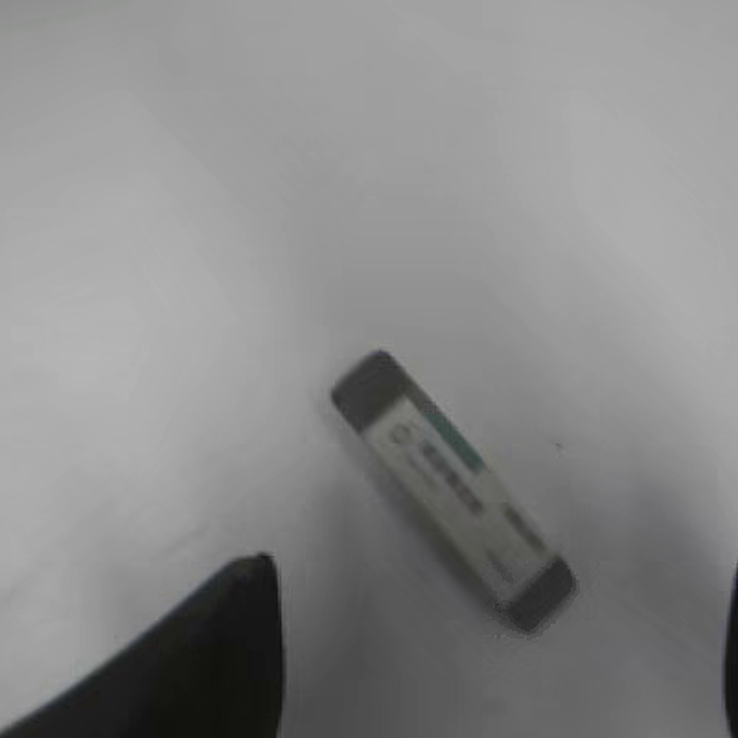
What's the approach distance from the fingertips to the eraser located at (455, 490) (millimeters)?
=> 63 millimeters
